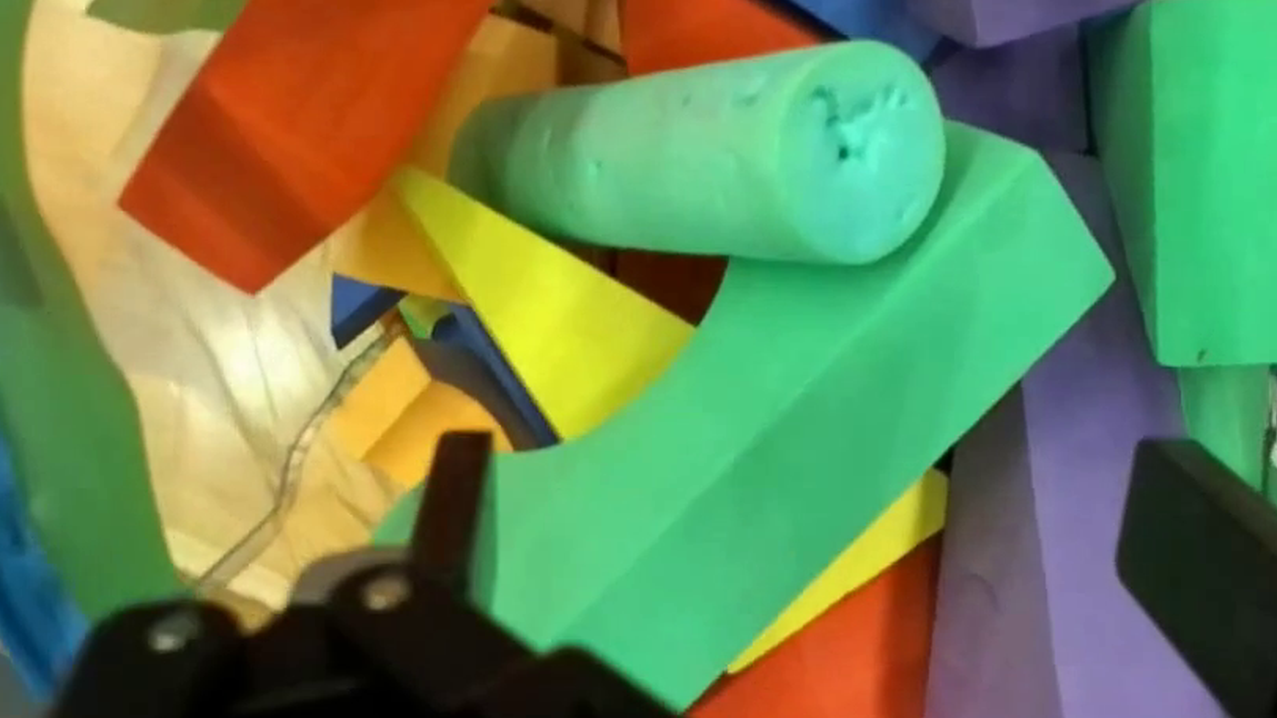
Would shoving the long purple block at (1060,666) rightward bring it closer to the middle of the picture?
no
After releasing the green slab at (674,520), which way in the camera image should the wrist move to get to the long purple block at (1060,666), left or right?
right
